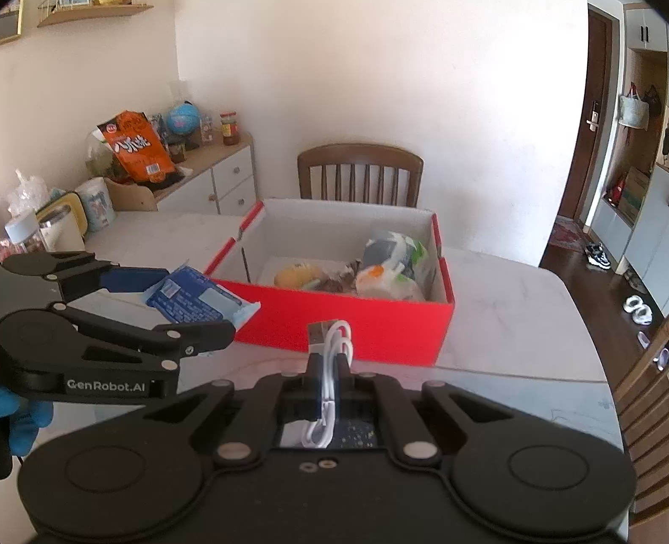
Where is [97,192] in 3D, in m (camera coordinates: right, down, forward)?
(-0.610, -0.214, 0.629)

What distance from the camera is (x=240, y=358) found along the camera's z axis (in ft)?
1.224

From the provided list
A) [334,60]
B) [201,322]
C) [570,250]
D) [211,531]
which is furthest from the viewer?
[570,250]

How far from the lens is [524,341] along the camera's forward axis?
15.28 inches

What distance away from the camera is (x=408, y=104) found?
38.34 inches

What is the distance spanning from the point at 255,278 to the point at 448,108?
0.904m

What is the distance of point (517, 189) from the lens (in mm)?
1038

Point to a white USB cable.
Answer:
[331, 349]

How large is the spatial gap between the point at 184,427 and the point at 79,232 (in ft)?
2.424

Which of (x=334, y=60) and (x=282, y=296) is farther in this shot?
(x=334, y=60)

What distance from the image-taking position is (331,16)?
2.727 ft

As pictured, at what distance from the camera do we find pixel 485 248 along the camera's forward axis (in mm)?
1219

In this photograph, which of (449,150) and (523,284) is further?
(449,150)

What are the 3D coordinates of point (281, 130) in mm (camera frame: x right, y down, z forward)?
(-206, -558, 1141)

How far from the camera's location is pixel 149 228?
25.82 inches

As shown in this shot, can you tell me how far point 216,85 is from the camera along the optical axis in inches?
41.97

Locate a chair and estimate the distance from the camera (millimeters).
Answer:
(360, 155), 1067 millimeters

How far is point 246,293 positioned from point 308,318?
7.2 cm

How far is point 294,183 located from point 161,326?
120.2 cm
